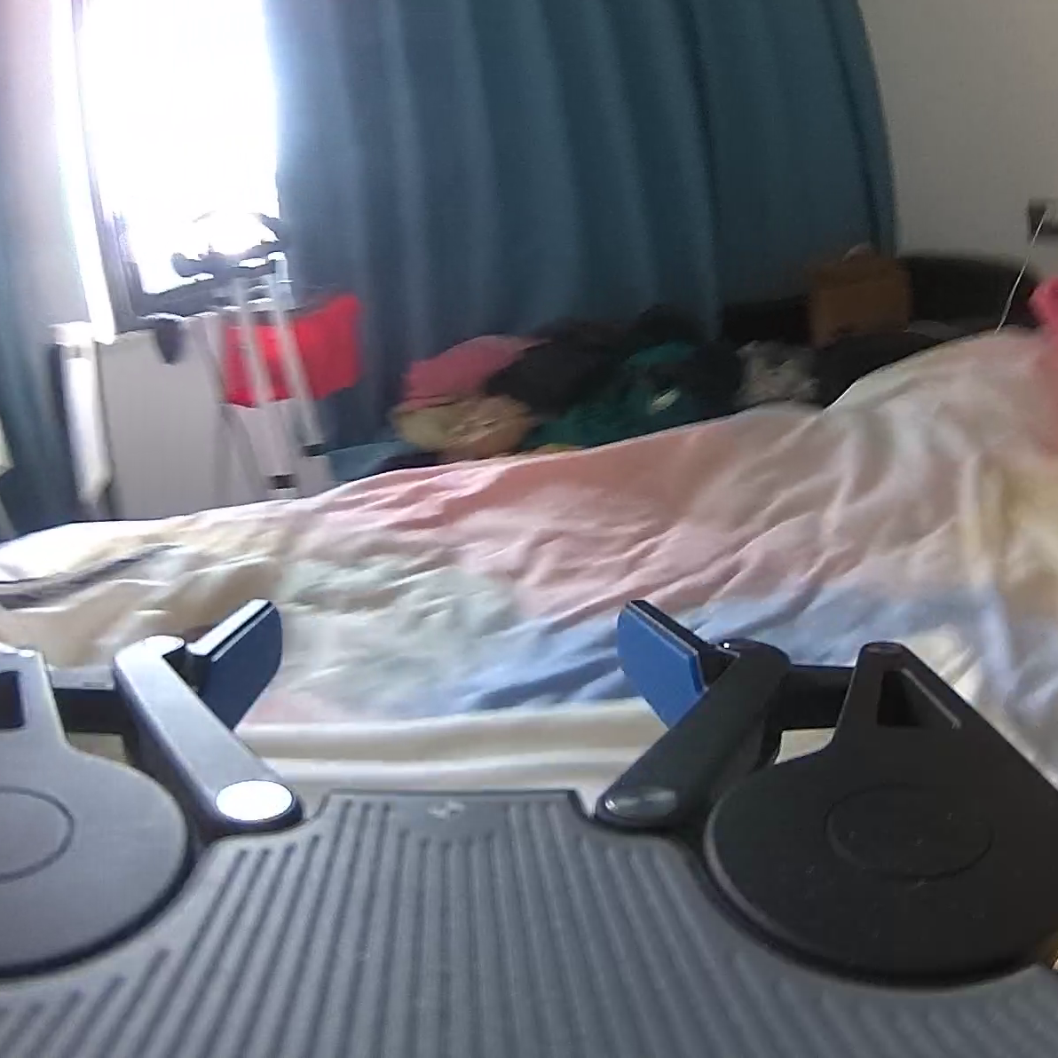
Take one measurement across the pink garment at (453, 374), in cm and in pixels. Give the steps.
Physical size ≈ 35.3 cm
Endpoints: (405, 395), (534, 340)
Size in the image = √((534 − 405)² + (395 − 340)²) = 140 px
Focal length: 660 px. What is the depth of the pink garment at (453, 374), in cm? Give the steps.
Depth = focal length × physical size / size in the image = 660 × 35.3 / 140 = 166.4 cm
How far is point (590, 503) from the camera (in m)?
0.613
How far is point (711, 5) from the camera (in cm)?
144.5
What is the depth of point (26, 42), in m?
1.483
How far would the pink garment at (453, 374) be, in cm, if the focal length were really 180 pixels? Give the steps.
Depth = focal length × physical size / size in the image = 180 × 35.3 / 140 = 45.4 cm
